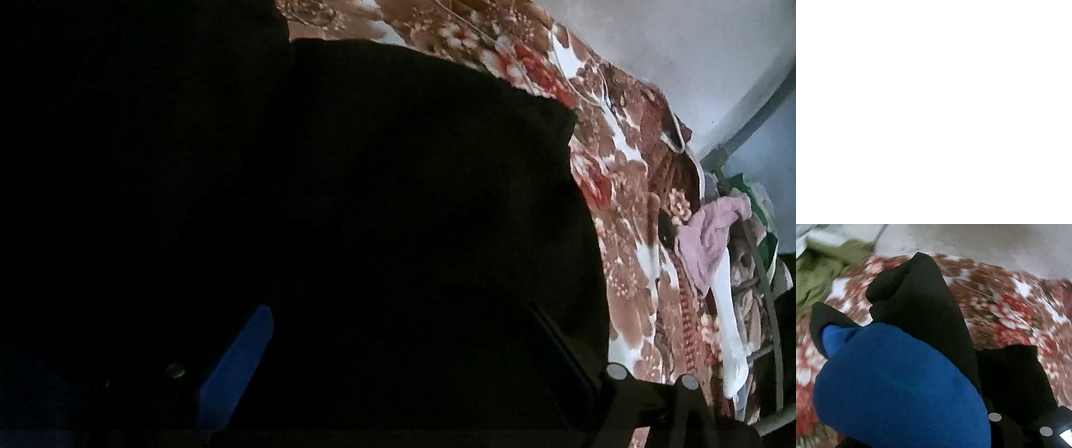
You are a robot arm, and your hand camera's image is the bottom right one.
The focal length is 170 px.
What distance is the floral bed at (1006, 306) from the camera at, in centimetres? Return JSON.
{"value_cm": 58.1}
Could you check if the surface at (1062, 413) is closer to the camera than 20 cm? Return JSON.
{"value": true}
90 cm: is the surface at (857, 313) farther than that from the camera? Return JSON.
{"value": false}
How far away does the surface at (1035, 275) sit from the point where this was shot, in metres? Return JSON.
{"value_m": 0.698}
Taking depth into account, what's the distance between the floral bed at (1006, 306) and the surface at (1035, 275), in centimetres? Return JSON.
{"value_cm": 32.9}
